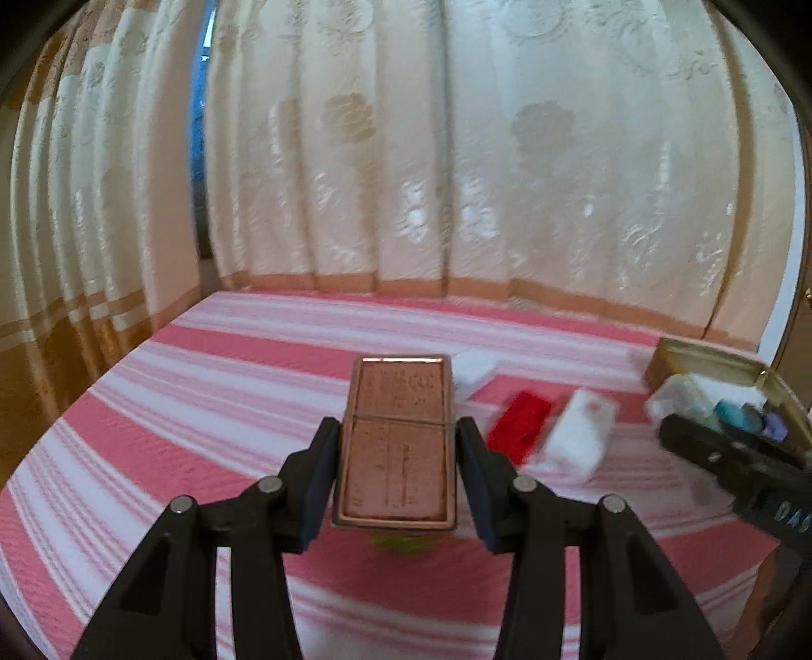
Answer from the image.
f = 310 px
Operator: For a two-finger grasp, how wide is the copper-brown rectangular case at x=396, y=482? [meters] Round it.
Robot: 0.04 m.
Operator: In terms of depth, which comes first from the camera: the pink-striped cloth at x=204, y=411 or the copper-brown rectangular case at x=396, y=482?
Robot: The copper-brown rectangular case.
